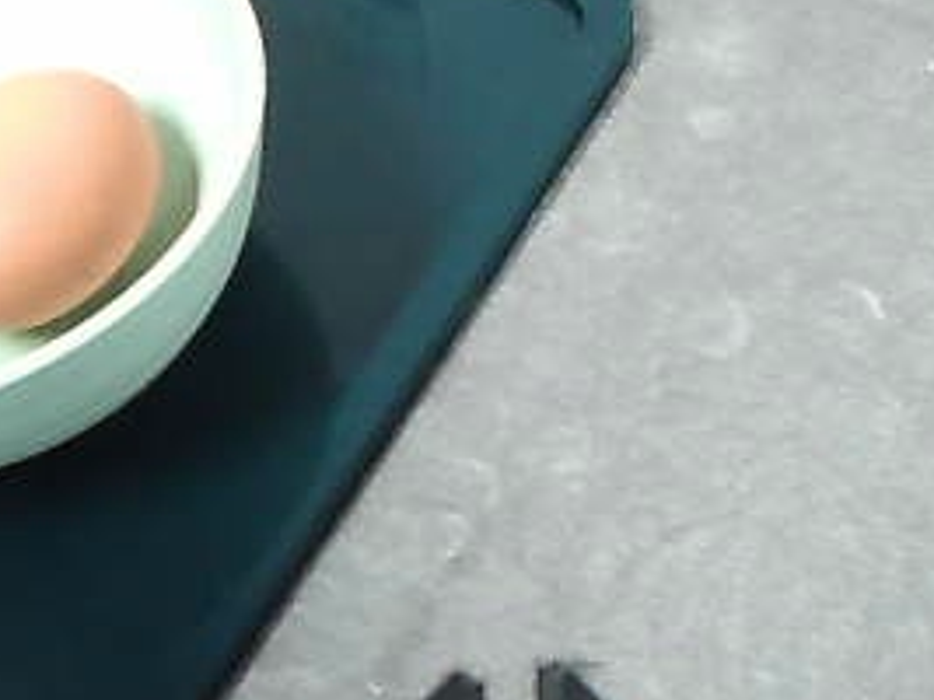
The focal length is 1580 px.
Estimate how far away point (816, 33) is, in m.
0.370
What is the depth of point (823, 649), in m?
0.285
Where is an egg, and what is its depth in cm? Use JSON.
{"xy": [29, 190], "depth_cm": 28.1}
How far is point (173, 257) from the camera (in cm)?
26.2
